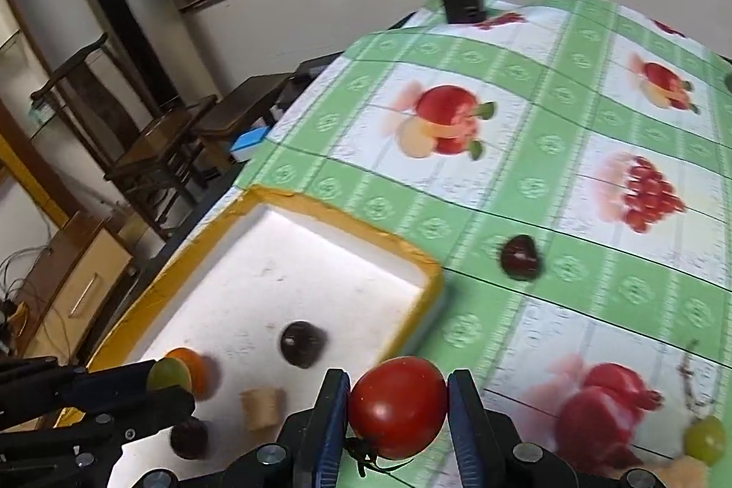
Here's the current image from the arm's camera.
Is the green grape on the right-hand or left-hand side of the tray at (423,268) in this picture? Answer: right
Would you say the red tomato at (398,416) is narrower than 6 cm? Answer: yes
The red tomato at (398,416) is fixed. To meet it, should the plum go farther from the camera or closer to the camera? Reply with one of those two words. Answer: closer
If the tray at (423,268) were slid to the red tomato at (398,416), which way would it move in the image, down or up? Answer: down
